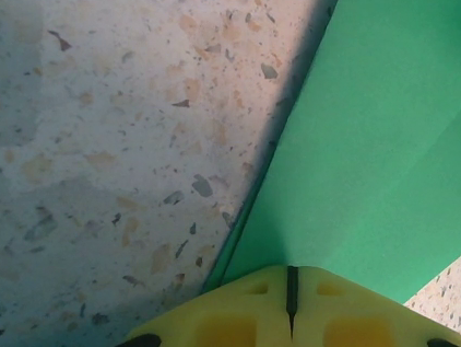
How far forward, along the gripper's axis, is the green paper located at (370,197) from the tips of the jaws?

Looks like 2.4 centimetres.

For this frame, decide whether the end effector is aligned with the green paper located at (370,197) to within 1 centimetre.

no

